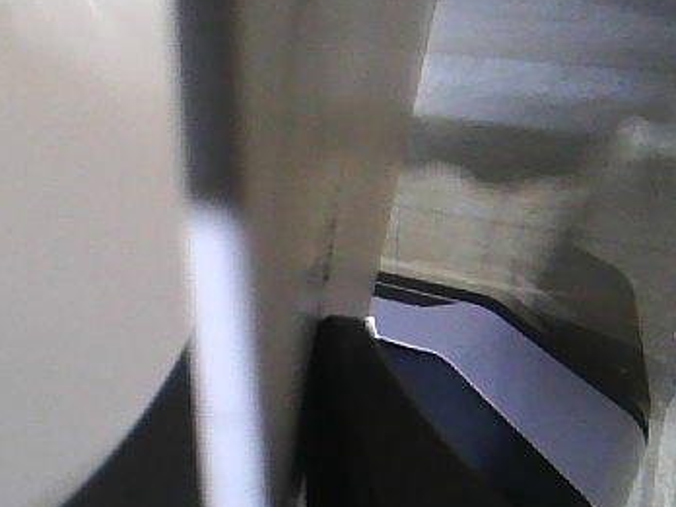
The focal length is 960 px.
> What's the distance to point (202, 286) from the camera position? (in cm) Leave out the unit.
8.0
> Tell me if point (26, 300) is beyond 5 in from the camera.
Yes
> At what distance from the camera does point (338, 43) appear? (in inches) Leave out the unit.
5.2
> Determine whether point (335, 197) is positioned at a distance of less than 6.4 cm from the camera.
No
